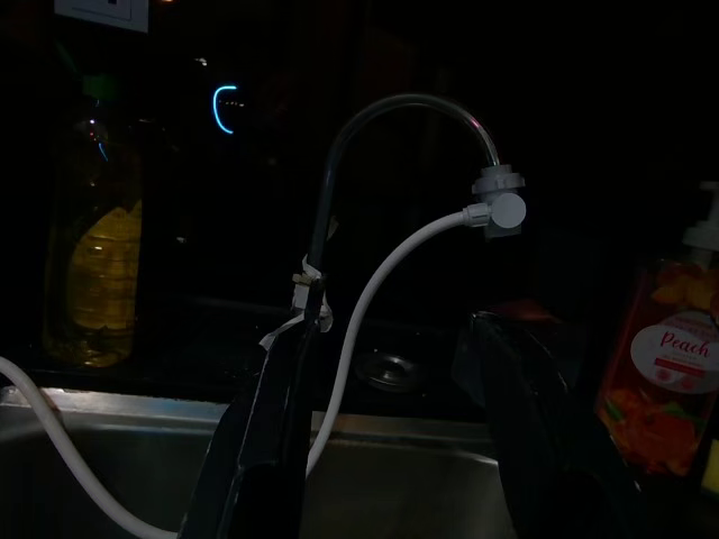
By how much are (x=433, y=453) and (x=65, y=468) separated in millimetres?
324

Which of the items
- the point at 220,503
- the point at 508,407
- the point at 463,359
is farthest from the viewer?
the point at 463,359

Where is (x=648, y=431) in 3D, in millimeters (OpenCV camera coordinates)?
(267, 162, 415)

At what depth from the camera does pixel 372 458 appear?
44.0 centimetres

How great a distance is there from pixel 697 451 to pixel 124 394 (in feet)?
1.720

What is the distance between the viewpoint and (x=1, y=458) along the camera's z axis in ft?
1.135

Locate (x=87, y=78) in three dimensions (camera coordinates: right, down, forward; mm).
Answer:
(-222, -146, 369)

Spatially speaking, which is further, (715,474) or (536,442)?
(715,474)

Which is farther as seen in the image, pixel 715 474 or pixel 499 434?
pixel 715 474

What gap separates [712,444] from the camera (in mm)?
414

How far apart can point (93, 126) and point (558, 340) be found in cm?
49.5

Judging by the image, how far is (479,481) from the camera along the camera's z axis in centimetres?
44.3

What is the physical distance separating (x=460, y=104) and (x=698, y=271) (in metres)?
0.261

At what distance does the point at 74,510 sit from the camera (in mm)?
374

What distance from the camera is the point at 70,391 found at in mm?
395

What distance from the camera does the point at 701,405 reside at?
1.326 ft

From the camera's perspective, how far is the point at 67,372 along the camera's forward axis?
15.96 inches

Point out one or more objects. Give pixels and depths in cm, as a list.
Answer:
- tap (415, 100): 39.1 cm
